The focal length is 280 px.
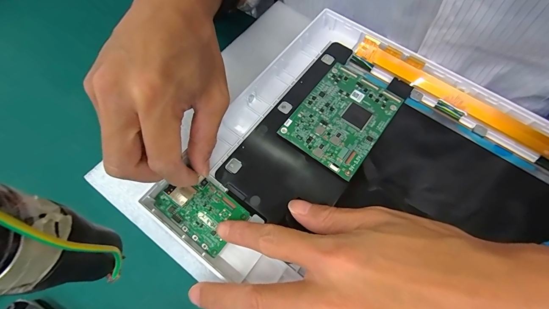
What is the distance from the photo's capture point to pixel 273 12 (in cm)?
30.3

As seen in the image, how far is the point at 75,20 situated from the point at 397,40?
0.495 m

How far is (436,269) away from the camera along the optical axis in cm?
12.8

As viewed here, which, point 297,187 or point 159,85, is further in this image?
point 297,187

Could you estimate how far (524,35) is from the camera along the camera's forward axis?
187 mm

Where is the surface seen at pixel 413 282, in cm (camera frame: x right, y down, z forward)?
(6.4, 5.9, 12.7)

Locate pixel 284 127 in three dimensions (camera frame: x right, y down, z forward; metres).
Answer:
(0.008, -0.022, 0.230)

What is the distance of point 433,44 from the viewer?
0.786 feet

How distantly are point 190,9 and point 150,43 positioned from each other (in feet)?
0.131

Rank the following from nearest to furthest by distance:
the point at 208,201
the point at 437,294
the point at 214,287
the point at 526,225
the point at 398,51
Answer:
the point at 437,294
the point at 214,287
the point at 208,201
the point at 398,51
the point at 526,225

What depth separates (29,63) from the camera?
1.450 feet

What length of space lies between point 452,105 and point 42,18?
0.559 meters

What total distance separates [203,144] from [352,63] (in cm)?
16.6

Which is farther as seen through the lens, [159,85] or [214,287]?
[214,287]

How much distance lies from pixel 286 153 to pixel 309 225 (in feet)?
0.215

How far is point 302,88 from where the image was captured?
0.829 ft

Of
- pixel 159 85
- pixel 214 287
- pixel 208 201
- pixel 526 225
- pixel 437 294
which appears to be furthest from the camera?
pixel 526 225

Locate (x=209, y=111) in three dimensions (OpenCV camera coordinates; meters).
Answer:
(-0.045, -0.029, 0.189)

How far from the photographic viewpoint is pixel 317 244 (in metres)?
0.151

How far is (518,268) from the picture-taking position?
0.120 meters

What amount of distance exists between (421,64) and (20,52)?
55.6 cm

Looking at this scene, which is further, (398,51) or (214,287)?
(398,51)

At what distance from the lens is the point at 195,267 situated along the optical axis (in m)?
0.197
